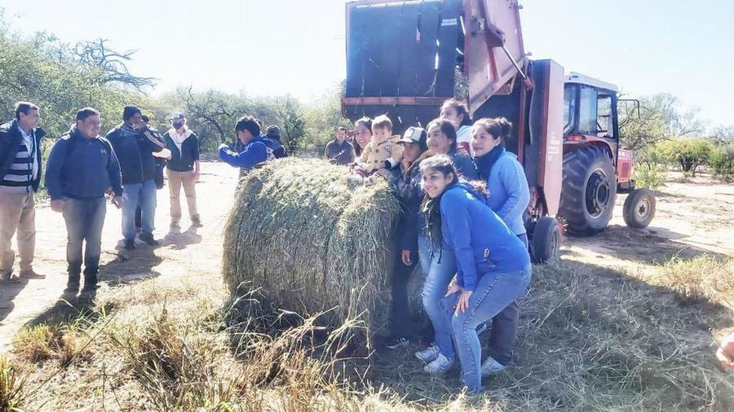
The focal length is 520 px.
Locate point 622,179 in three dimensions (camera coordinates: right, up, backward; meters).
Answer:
(4.67, 0.48, -9.47)

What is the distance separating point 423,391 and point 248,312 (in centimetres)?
147

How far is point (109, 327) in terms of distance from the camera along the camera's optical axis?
3.02m

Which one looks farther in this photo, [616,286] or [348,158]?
[348,158]

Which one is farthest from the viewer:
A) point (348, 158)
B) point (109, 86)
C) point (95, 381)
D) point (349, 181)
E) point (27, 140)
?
point (109, 86)

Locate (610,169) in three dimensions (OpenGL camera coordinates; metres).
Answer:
(3.77, 0.57, -8.02)

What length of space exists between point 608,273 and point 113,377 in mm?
5125

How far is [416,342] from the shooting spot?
3.94m

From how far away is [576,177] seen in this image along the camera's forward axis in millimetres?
7344

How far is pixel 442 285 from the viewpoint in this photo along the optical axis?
343 centimetres

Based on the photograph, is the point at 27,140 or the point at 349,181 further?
the point at 27,140

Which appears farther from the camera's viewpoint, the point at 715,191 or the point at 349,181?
the point at 715,191

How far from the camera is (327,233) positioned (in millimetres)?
3525

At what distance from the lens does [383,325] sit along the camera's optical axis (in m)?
3.86

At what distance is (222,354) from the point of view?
3.36 meters

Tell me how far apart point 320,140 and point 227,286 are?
90.0ft

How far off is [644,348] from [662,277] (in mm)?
2035

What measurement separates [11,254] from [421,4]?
15.4 ft

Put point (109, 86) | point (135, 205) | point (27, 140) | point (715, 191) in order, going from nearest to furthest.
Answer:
point (27, 140), point (135, 205), point (715, 191), point (109, 86)

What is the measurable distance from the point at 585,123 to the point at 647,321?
4549mm

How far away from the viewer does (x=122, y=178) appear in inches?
252

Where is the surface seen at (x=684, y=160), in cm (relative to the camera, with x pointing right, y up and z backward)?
(1412, 205, -2308)

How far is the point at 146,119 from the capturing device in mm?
7641
